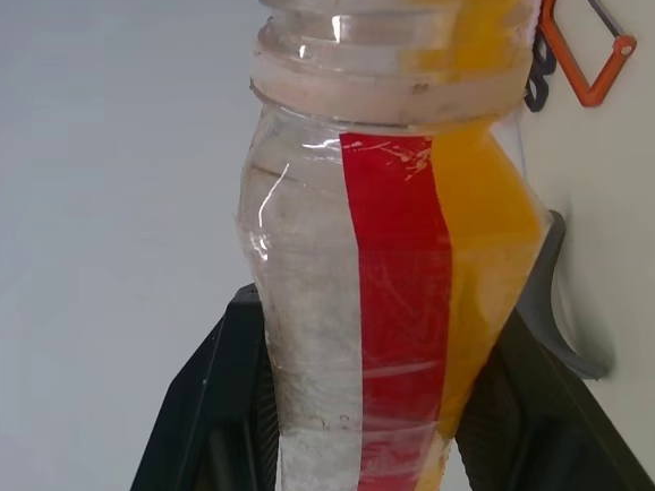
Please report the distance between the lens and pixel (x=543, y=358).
66 millimeters
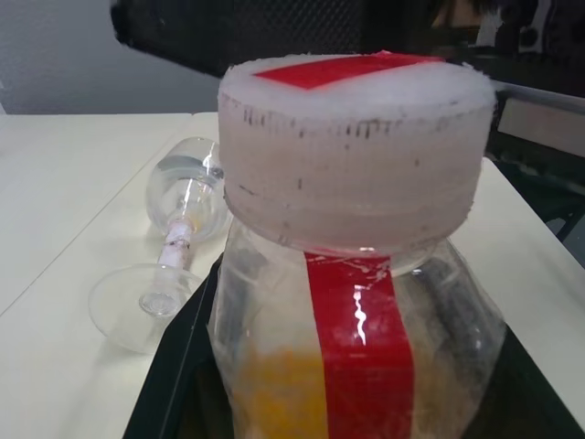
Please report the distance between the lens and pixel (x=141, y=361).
219 millimeters
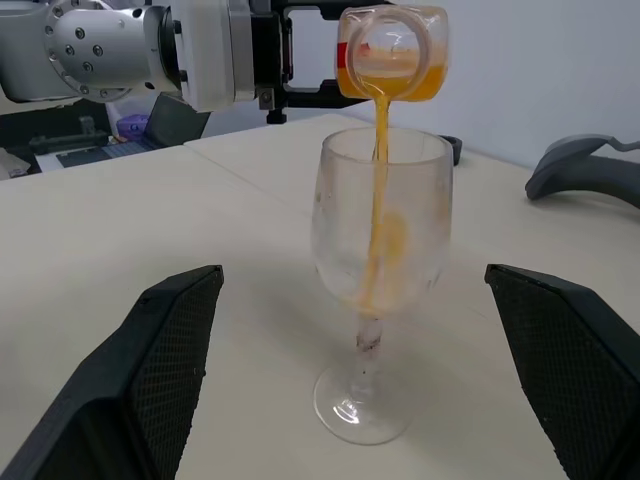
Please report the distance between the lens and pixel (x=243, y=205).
520 millimeters
